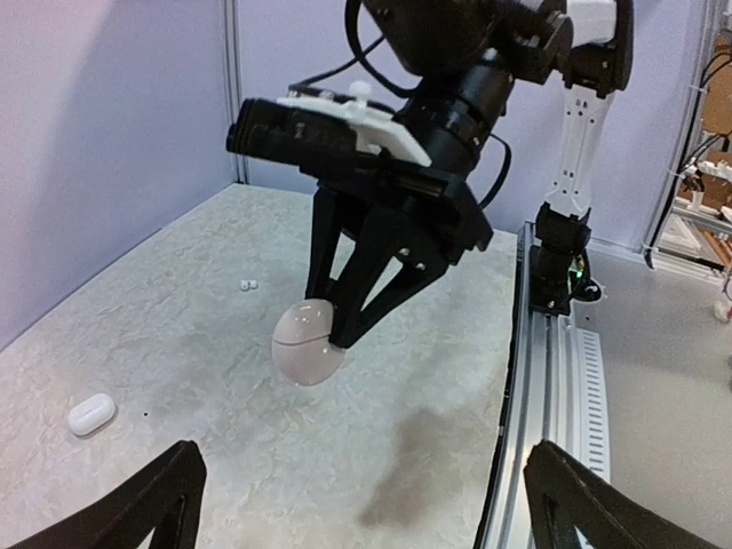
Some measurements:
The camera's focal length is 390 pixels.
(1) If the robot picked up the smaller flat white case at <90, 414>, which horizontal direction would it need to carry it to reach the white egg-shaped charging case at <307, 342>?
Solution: right
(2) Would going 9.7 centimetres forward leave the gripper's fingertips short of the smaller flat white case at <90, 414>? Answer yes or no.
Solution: yes
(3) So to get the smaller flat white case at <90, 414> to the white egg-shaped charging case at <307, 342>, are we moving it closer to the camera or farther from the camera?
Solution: closer
